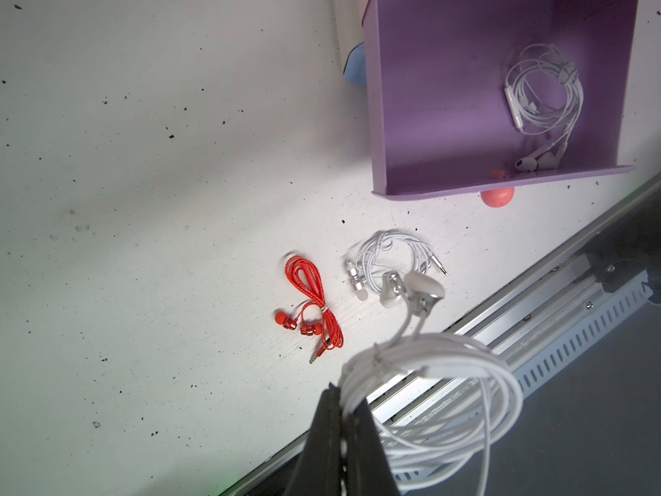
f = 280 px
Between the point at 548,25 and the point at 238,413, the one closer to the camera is the point at 548,25.
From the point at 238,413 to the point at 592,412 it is 46 cm.
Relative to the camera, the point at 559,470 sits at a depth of 37 cm.
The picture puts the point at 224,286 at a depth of 29 cm.
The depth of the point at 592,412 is 36 cm.
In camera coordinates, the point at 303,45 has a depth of 28 cm.
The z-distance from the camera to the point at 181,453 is 30 cm.
